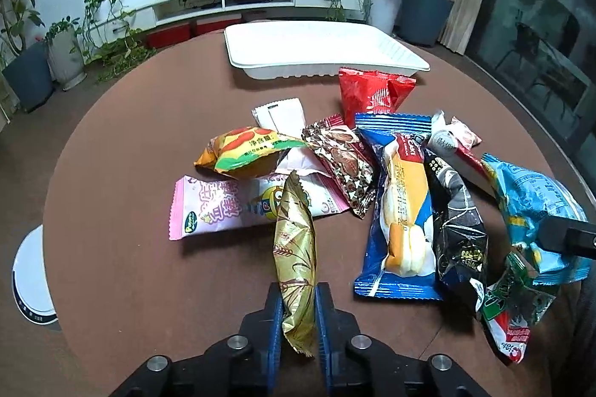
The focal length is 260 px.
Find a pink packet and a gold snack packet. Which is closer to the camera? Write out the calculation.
Pink packet: pixel (203, 206), depth ≈ 16.2 cm
Gold snack packet: pixel (295, 235), depth ≈ 11.7 cm
Compare the depths: 11.7 < 16.2
Closer to the camera: gold snack packet
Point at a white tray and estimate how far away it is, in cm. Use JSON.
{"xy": [267, 49], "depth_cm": 34.2}
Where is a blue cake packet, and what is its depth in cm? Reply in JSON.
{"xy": [522, 216], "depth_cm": 11.9}
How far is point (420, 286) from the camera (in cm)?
16.2
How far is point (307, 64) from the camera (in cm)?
26.6
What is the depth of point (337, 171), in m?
0.192
